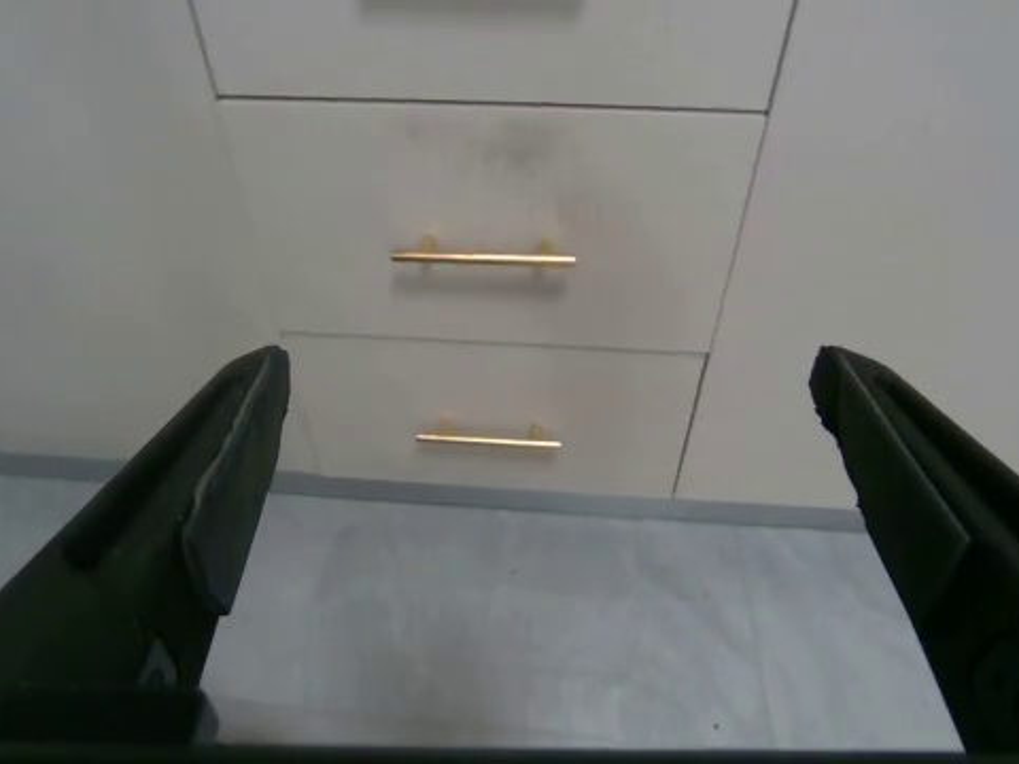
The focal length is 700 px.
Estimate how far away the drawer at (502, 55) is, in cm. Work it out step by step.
Physical size ≈ 39.3 cm
Edge pixels: (209, 55), (778, 55)
Apparent size = 778 − 209 = 569 px
Distance from the camera = focal length × physical size / apparent size = 700 × 39.3 / 569 = 48.3 cm
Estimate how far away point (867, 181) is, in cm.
52.8
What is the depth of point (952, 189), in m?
0.53
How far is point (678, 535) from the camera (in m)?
0.90
